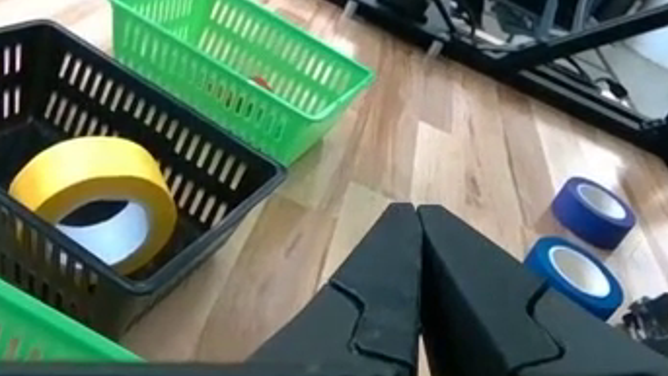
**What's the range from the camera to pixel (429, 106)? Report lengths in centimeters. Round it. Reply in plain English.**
From where the picture was taken, pixel (429, 106) is about 60 cm away.

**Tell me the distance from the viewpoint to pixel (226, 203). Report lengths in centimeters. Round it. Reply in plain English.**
Along the camera's viewing axis, pixel (226, 203) is 33 cm out.

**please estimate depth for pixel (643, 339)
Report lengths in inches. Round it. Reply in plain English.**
Looking through the camera, pixel (643, 339) is about 16 in away.

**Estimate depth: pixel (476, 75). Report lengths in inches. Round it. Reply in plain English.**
In this image, the depth of pixel (476, 75) is roughly 29 in.

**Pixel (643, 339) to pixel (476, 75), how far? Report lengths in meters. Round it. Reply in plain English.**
In the real scene, pixel (643, 339) and pixel (476, 75) are separated by 0.41 m, point to point.

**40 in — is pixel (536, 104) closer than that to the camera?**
Yes.

